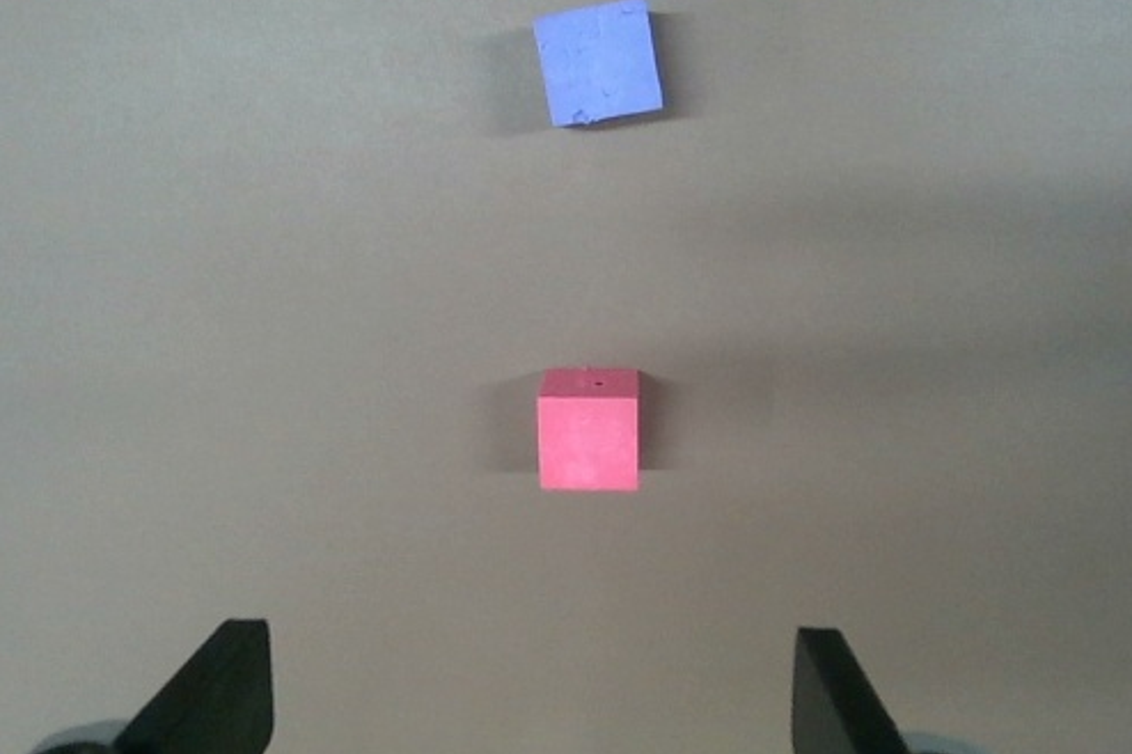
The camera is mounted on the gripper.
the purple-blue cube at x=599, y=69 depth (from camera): 48 cm
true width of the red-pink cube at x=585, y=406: 6 cm
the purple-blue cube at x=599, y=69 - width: 6 cm
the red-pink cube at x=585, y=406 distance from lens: 53 cm
